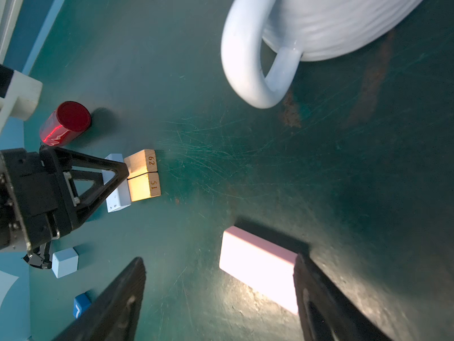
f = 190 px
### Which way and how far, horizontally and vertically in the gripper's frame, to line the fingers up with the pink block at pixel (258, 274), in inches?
right by 1.3 inches; down by 1.6 inches

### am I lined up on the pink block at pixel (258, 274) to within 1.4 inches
no

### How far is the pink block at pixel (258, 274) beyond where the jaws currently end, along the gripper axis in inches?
0.9 inches

